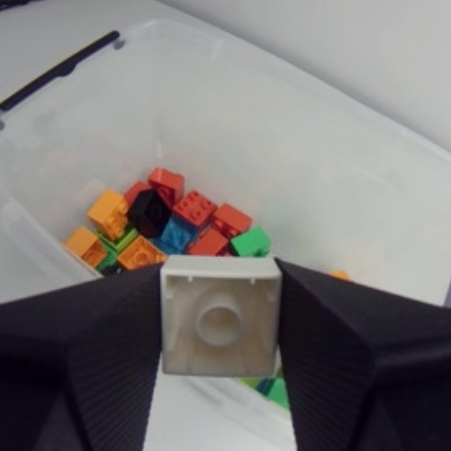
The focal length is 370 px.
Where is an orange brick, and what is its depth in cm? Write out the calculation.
Pixel: (107, 214)
Edges: (95, 201), (126, 226)
Apparent size = sqrt((126 - 95)^2 + (226 - 201)^2) = 40 px
Real size: about 3.5 cm
Depth = focal length * real size / apparent size = 370 * 3.5 / 40 = 32.4 cm
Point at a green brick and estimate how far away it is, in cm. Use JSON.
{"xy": [249, 245], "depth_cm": 31.6}
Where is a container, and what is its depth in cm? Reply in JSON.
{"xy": [183, 102], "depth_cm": 30.3}
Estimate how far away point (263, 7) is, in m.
0.542
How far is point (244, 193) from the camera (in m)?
0.328
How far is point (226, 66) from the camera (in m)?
0.261
